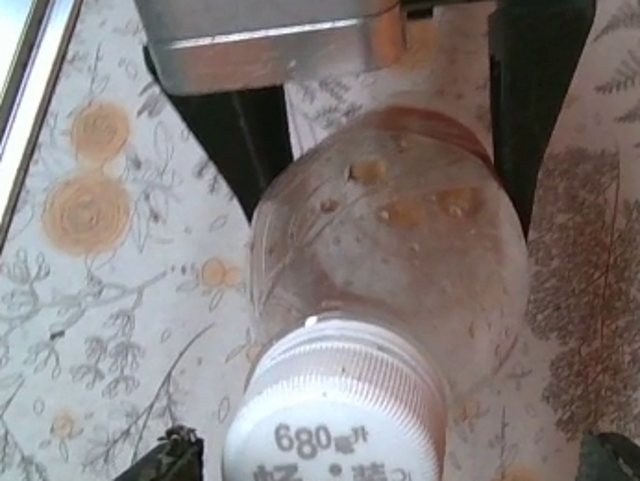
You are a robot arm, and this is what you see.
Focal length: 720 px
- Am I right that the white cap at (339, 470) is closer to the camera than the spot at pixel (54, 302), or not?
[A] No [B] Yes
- [B]
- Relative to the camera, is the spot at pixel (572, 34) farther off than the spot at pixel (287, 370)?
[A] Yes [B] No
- [A]
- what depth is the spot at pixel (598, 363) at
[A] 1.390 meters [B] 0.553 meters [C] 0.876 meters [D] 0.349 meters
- [D]
